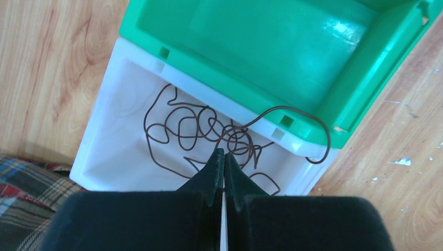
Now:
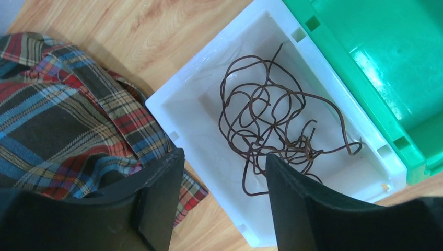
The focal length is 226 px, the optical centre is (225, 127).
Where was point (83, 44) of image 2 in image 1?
[20, 149]
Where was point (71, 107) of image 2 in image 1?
[11, 217]
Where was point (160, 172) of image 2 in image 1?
on the gripper
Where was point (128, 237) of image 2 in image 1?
on the gripper
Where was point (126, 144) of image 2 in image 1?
hidden
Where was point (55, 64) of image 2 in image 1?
out of view
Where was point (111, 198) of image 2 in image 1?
on the gripper
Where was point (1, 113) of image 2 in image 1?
out of view
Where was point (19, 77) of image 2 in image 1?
out of view
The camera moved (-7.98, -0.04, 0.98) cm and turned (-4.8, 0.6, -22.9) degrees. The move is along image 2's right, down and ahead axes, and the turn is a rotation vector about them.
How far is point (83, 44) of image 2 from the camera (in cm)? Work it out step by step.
Match in image 1: (20, 149)
Lens distortion: small
Without the rotation = (20, 149) rotated by (4.8, -0.6, 22.9) degrees = (25, 47)
Disparity in x = 25 - 83 = -58 px
Pixels from centre = 25 - 225 = -200 px
Depth = (focal length × move right - pixels from centre × move ahead) / disparity = (226 × (-7.98) - (-200) × 0.98) / (-58) = (-1803.48 - (-196)) / (-58) = -1607.48 / (-58) = 27.7 cm
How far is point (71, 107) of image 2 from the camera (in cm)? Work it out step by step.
Match in image 1: (11, 217)
Lens distortion: small
Without the rotation = (11, 217) rotated by (4.8, -0.6, 22.9) degrees = (-5, 108)
Disparity in x = -5 - 71 = -76 px
Pixels from centre = -5 - 225 = -230 px
Depth = (focal length × move right - pixels from centre × move ahead) / disparity = (226 × (-7.98) - (-230) × 0.98) / (-76) = (-1803.48 - (-225.4)) / (-76) = -1578.08 / (-76) = 20.8 cm
